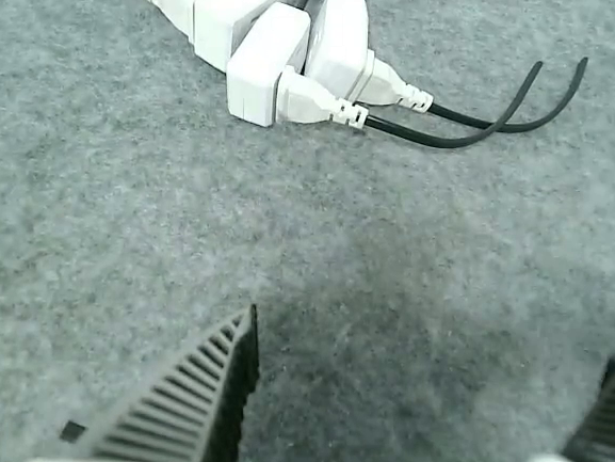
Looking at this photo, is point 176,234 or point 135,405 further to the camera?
point 176,234

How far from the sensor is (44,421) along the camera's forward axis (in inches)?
5.14

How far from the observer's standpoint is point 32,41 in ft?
0.537

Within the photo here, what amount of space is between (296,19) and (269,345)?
10.8 centimetres

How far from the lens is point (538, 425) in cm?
15.6

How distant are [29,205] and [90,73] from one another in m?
0.050

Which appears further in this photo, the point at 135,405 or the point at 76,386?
the point at 76,386

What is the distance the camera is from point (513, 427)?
155 millimetres

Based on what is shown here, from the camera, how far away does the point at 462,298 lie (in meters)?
0.164

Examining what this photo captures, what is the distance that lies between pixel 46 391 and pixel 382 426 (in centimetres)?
9.7

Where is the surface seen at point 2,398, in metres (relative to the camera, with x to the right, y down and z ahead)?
(-0.083, 0.046, 0.130)

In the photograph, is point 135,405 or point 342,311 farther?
point 342,311

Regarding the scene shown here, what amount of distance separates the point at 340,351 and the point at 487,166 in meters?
0.087

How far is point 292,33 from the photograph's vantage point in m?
0.161

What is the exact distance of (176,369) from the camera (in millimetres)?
96

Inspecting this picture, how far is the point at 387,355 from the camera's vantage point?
0.503 ft

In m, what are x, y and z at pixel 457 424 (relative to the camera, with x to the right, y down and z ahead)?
(0.047, 0.060, 0.152)

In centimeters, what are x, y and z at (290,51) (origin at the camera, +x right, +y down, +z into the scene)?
(-0.6, -5.8, 15.9)

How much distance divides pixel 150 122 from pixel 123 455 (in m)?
0.114

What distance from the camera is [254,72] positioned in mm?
155
